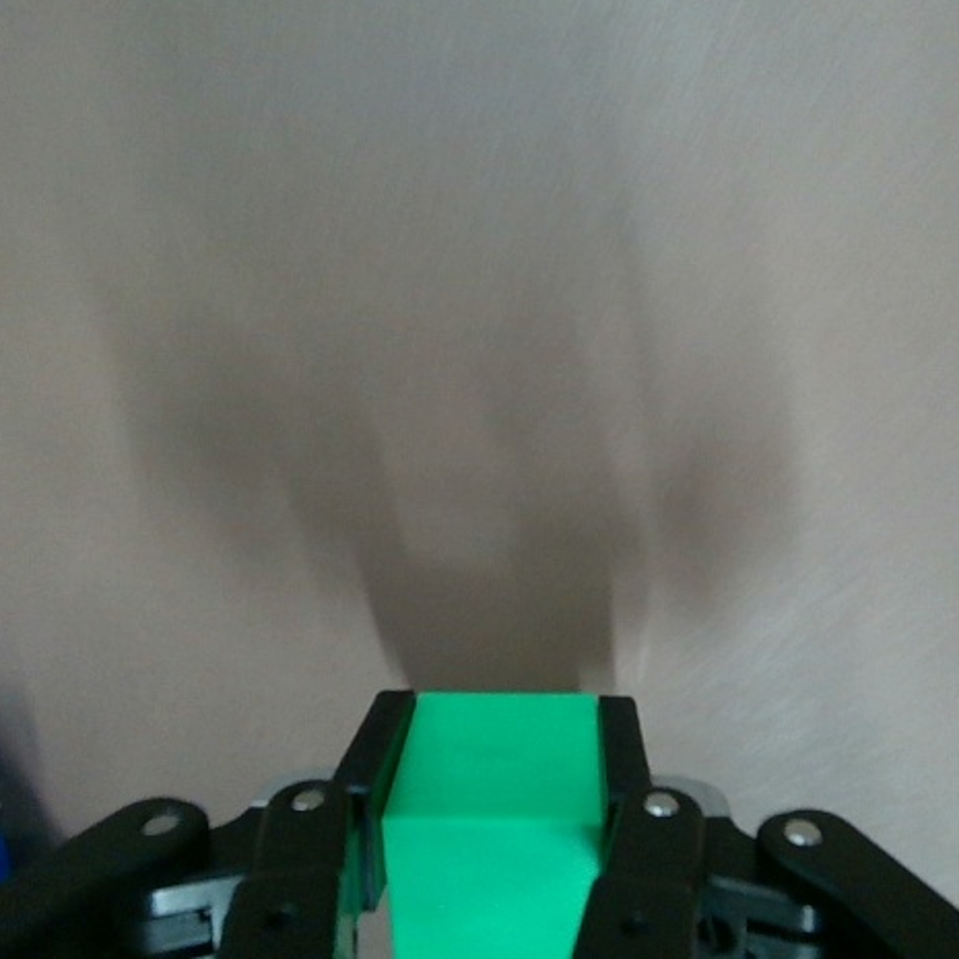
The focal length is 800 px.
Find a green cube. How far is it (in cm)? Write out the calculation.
Position in the image: (495, 815)
Endpoints: (376, 825), (605, 825)
Span in pixels = 605 − 376 = 229 px
Physical span ≈ 3.4 cm
Depth = focal length × physical span ÷ span in pixels = 800 × 3.4 ÷ 229 = 11.9 cm
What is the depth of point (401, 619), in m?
0.185
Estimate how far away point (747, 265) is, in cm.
16.5
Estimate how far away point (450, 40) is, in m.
0.165
